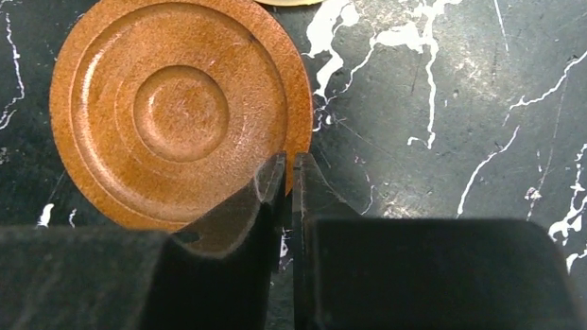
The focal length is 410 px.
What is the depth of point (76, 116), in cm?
17.0
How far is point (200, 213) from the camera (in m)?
0.172
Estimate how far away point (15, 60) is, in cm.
17.9
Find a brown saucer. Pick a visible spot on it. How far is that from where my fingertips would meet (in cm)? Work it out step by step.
Where the fingertips would meet: at (287, 162), depth ≈ 14.9 cm
Brown saucer: at (181, 90), depth ≈ 17.1 cm
Ahead = object depth - fingertip depth = 17.1 - 14.9 = 2.2 cm
Right of the fingertips ≈ -4.5 cm
Down from the fingertips ≈ -2.7 cm
Distance = √(ahead² + right² + down²) = √(2.2² + (-4.5)² + (-2.7)²) = 5.7 cm
